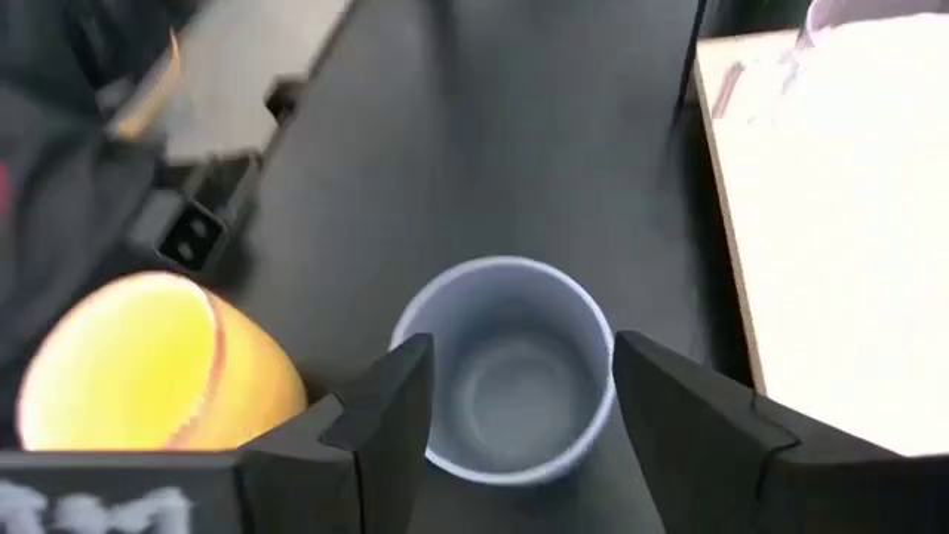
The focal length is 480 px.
Query: Should the arm shift up or down, in the image from its camera, to be aimed at the orange mug at pixel (159, 373)?
Result: down
Query: How much left-right adjustment before the fingers are lined up with the orange mug at pixel (159, 373)?
Result: 160 mm to the left
Query: How far in the gripper's pointing direction does the orange mug at pixel (159, 373) lie beyond the fingertips?
Result: 99 mm
